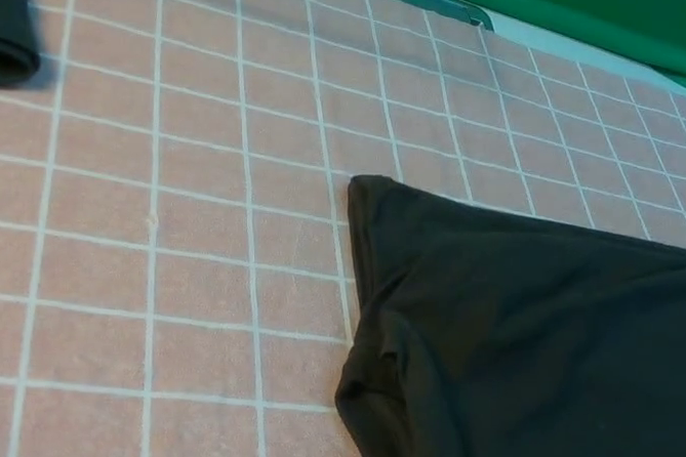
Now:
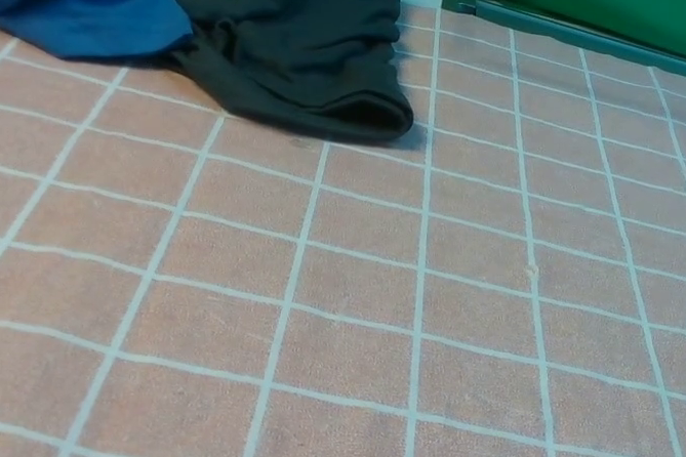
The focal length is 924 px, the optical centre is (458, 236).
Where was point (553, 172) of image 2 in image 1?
[187, 106]
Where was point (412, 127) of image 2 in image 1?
[41, 67]
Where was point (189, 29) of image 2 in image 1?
out of view
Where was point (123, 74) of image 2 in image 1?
out of view
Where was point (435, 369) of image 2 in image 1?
[47, 333]
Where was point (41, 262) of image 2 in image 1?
out of view
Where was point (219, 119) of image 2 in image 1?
out of view
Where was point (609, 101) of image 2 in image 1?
[255, 16]
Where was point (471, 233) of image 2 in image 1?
[95, 184]
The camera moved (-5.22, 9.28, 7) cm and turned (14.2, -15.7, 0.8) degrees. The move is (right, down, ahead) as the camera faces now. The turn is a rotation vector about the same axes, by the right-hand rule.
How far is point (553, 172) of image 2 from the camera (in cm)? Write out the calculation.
Match in image 1: (187, 106)
Lens distortion: small
With the camera's turn undone = (187, 106) rotated by (-14.2, 15.7, -0.8) degrees = (449, 340)
Parallax in y = 340 - 172 = 168 px
Pixels from centre = 340 - 236 = 104 px
Depth = (focal length * move down - pixels from centre * move ahead) / parallax = (924 * 9.28 - 104 * 7) / 168 = (8574.72 - 728) / 168 = 7846.72 / 168 = 46.7 cm
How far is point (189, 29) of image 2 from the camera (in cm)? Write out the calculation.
Match in image 1: out of view, so can't triangulate
Estimated depth ≈ 43.0 cm
